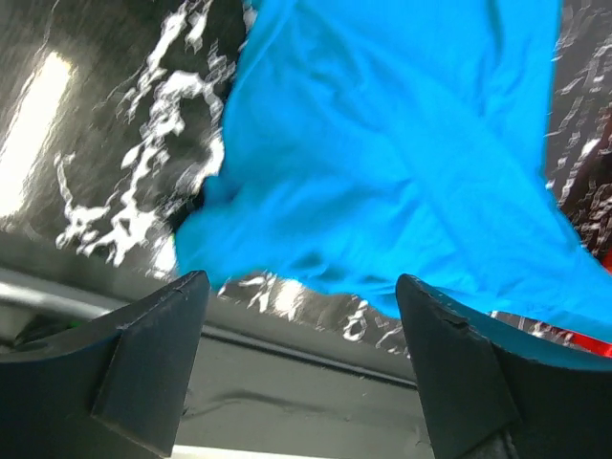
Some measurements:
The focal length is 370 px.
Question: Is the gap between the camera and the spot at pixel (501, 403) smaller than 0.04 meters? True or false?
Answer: false

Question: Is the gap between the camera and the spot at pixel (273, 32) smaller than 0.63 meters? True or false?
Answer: true

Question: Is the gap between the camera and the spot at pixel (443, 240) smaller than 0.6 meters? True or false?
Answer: true

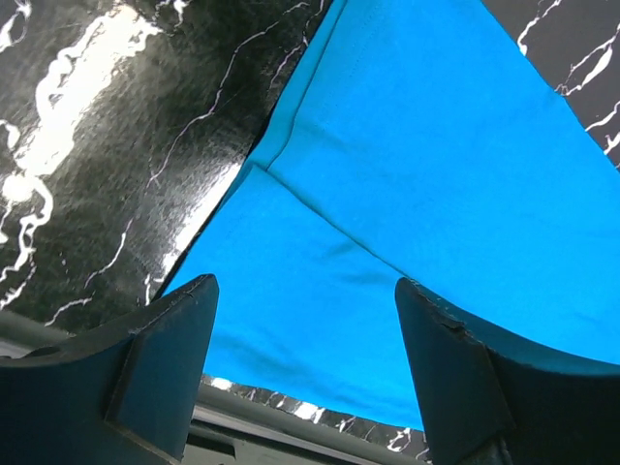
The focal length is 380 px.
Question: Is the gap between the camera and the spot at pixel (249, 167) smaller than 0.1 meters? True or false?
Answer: false

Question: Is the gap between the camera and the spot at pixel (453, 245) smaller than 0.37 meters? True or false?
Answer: true

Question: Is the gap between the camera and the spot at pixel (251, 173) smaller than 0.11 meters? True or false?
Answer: false

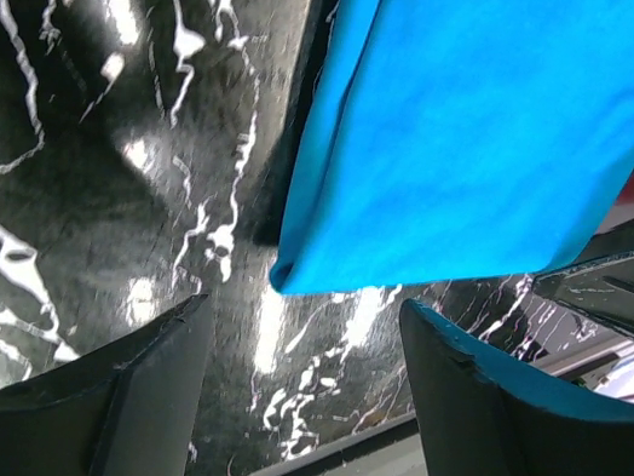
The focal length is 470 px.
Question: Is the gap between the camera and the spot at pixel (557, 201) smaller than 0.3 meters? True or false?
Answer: true

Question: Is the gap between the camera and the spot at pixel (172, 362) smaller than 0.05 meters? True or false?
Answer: false

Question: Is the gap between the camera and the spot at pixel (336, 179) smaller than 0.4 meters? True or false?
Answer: true

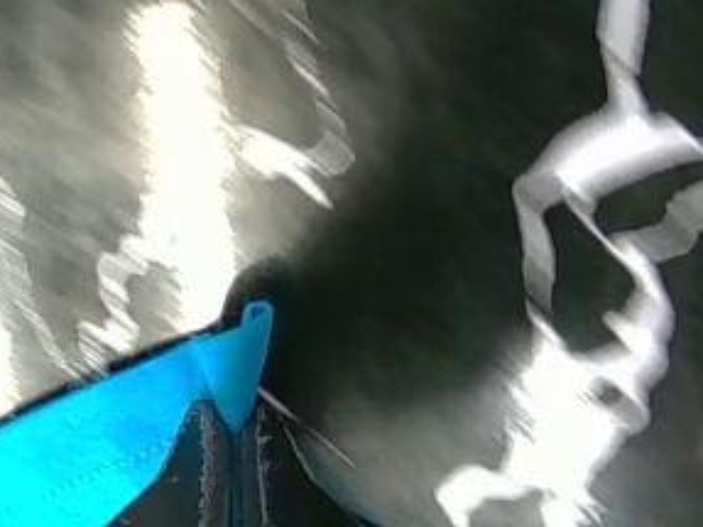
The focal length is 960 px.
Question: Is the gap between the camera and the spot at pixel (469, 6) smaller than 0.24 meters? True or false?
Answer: true

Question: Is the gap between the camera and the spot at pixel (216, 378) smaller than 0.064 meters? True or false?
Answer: false

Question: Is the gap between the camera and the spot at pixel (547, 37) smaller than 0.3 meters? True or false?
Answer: true

